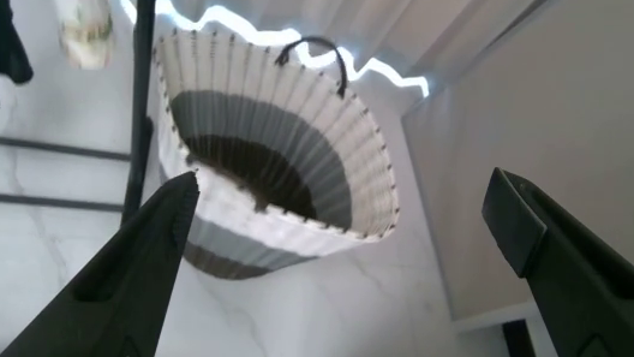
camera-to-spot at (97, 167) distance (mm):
966
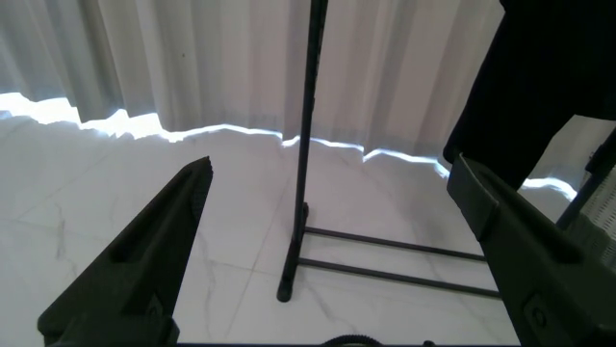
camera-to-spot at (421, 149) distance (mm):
1578
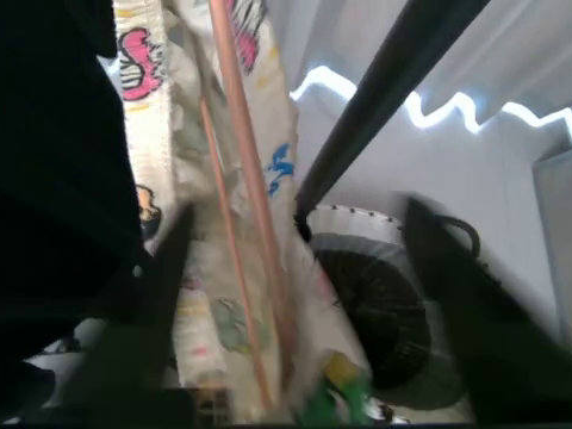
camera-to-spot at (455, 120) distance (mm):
1311
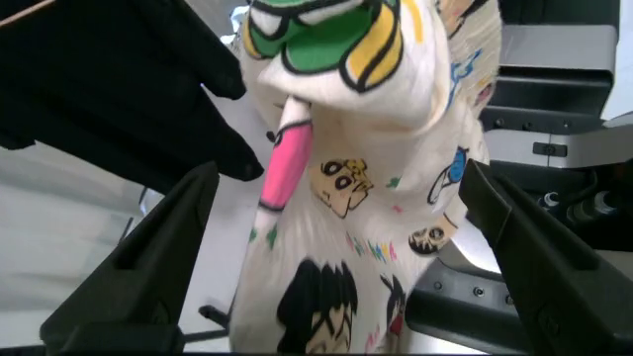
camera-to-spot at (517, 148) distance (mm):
303
